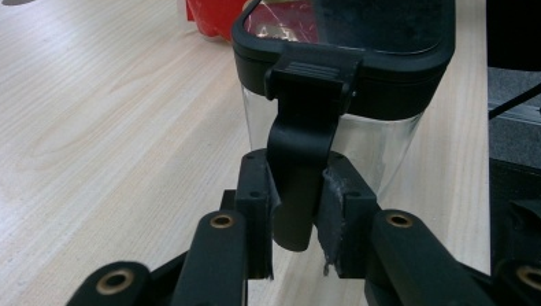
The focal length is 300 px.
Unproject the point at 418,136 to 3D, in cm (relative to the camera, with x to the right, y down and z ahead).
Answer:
(9.2, -1.0, 18.6)

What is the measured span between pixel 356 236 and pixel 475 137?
15.5 centimetres

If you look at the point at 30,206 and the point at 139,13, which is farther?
the point at 139,13

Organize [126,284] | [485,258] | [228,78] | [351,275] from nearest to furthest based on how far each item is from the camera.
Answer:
[126,284]
[351,275]
[485,258]
[228,78]

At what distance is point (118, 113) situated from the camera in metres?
0.213

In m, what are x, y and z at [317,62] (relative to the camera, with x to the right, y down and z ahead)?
(0.012, -0.023, 0.074)

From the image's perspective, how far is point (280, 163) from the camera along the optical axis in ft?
0.268

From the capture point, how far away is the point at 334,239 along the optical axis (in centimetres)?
7.8

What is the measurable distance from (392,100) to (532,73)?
1384mm

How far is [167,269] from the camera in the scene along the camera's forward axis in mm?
67

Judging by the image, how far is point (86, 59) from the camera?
0.264m

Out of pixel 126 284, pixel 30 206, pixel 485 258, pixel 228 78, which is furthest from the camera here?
pixel 228 78

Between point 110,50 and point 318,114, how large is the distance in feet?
0.871

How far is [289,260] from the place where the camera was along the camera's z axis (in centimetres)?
14.0

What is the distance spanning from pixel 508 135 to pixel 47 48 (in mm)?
1149

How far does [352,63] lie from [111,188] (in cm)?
15.4

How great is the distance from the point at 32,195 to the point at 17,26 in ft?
0.833

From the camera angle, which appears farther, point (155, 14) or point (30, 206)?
point (155, 14)

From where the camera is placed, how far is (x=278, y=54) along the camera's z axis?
0.079m

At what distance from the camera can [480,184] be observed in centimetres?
16.2

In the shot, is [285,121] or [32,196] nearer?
[285,121]

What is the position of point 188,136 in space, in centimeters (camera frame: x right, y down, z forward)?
(-5.4, -1.1, 19.5)

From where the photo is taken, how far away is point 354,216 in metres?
0.073
